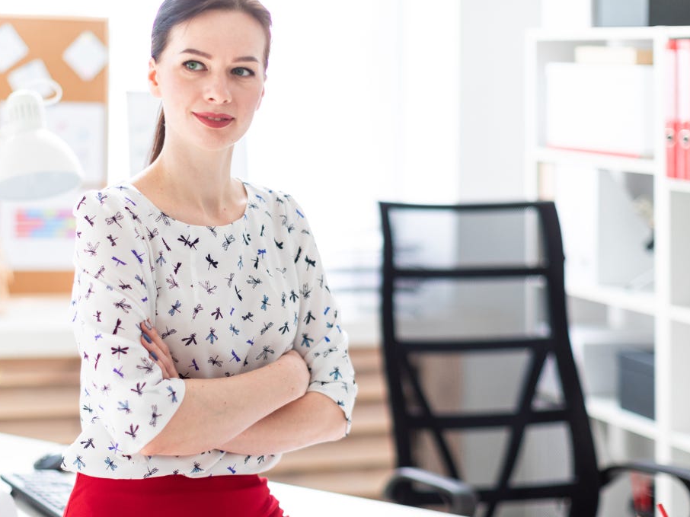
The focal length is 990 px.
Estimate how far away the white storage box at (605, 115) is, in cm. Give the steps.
Endpoints: (544, 109), (654, 109)
True size ≈ 30.2 cm
Size in the image = 654 - 544 = 110 px
Depth = focal length × true size / size in the image = 990 × 30.2 / 110 = 271.8 cm
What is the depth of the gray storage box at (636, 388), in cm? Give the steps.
Endpoints: (636, 348), (636, 414)
True size ≈ 17.9 cm
Size in the image = 414 - 348 = 66 px
Depth = focal length × true size / size in the image = 990 × 17.9 / 66 = 268.5 cm
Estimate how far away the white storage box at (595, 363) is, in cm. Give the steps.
Endpoints: (540, 391), (650, 333)
True size ≈ 36.9 cm
Size in the image = √((650 - 540)² + (391 - 333)²) = 124 px
Depth = focal length × true size / size in the image = 990 × 36.9 / 124 = 294.6 cm
